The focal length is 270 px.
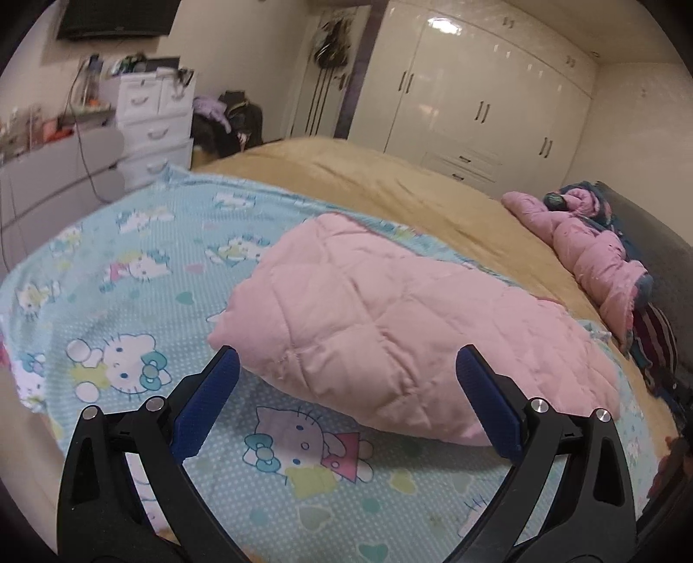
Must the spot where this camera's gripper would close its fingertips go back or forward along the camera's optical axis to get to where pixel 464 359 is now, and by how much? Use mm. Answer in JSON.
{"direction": "back", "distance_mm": 24}

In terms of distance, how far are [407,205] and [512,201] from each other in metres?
1.12

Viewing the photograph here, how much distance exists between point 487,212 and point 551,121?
2.01 meters

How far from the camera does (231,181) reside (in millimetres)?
600

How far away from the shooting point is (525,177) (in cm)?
221.9

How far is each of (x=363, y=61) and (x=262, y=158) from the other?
215.3 cm

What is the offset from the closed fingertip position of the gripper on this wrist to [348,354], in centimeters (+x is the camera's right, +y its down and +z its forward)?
(0.2, 2.3, 6.1)

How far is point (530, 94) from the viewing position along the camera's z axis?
171.3 centimetres

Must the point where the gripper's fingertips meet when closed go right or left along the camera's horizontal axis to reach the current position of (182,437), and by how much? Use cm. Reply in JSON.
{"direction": "left", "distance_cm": 4.9}

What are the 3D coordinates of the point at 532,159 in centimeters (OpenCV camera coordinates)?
(194.6, -122.5, 208.9)

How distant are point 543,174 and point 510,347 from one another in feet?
9.63

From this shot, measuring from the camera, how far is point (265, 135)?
272.4cm

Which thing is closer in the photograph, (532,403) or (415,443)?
(532,403)

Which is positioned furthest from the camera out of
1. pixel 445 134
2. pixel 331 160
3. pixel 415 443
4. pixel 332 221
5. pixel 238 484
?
pixel 445 134

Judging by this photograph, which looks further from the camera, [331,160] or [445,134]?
[445,134]

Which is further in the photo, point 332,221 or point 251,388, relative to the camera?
point 332,221

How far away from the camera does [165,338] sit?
9.51 inches

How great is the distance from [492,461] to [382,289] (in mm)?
250

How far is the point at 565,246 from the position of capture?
3.222ft

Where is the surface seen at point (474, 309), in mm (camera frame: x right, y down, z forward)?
(147, 38, 278)

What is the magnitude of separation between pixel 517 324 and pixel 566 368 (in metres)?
0.10

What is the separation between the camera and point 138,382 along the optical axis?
19.0 cm

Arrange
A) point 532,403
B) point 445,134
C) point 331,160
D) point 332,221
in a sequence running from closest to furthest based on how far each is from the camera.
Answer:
point 532,403 < point 332,221 < point 331,160 < point 445,134

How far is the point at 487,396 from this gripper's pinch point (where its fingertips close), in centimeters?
7.2

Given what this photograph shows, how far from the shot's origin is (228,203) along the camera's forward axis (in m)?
0.51

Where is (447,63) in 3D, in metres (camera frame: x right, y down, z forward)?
(0.963, -2.028, 1.807)

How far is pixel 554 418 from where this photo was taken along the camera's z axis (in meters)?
0.05
